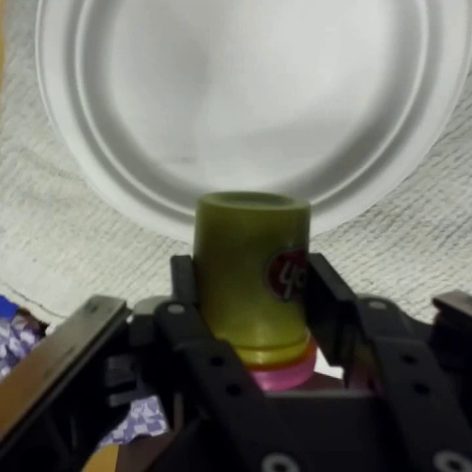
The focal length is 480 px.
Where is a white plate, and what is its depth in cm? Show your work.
Position in the image: (282, 96)
Edge pixels: (51, 120), (446, 120)
Apparent span = 446 - 51 = 395 px
Real span ≈ 16.9 cm
Depth = focal length × real span / apparent span = 480 × 16.9 / 395 = 20.5 cm
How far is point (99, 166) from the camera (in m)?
0.22
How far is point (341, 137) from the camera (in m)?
0.22
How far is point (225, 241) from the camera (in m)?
0.15
